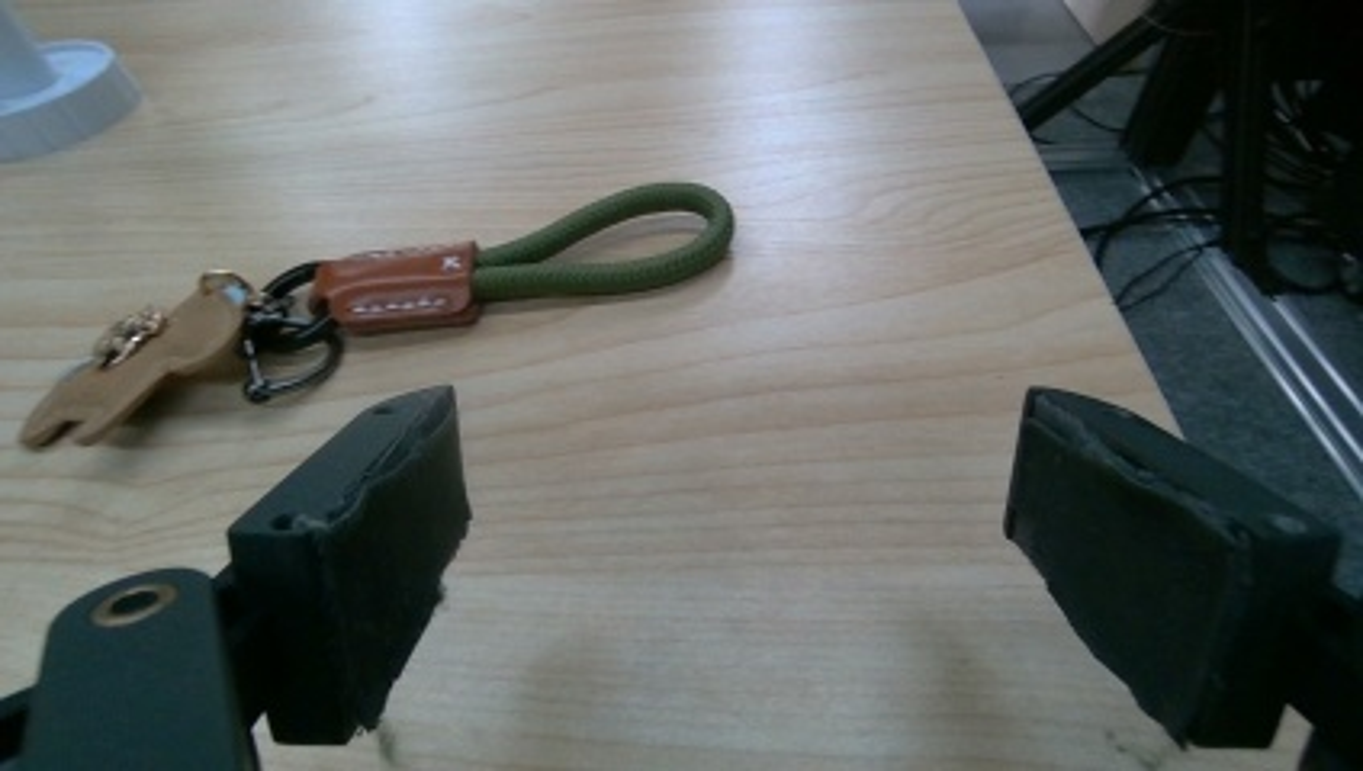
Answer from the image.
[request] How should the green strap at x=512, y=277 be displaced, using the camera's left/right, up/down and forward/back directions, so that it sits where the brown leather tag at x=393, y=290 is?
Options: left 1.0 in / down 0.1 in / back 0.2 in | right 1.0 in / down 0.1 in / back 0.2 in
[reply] left 1.0 in / down 0.1 in / back 0.2 in
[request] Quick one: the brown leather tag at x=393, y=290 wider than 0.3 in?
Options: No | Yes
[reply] Yes
